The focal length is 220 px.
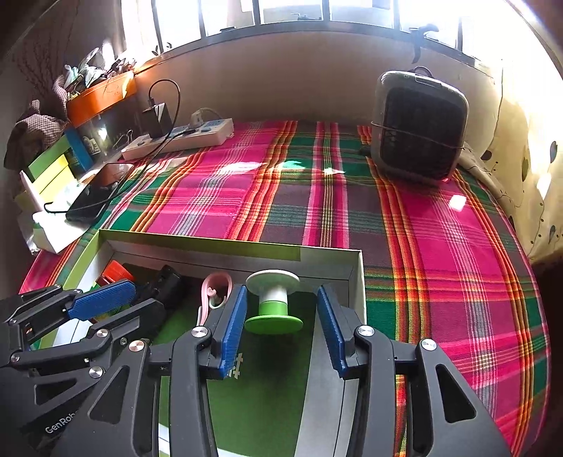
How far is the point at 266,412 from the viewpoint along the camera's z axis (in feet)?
0.311

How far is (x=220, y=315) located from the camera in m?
0.088

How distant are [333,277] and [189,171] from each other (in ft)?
0.798

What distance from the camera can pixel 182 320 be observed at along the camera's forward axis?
0.448ft

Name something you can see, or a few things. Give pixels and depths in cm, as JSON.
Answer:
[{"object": "grey fan heater", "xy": [419, 126], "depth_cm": 17.8}]

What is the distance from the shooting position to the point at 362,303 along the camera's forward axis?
0.338 feet

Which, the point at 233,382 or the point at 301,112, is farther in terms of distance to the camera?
the point at 301,112

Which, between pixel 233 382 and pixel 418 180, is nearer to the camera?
pixel 233 382

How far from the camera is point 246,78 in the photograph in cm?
36.8

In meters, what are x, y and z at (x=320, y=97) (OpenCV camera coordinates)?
(0.080, -0.276, 0.364)

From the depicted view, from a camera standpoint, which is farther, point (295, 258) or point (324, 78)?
point (324, 78)

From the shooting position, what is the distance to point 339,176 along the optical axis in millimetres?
238

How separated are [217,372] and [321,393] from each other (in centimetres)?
7.4

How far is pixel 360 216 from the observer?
0.643 feet

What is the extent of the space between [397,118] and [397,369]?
234 millimetres

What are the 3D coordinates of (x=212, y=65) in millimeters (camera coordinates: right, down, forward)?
(-151, -383, 355)

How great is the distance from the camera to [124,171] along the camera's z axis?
30.7 cm

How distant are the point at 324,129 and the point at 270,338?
1.142ft
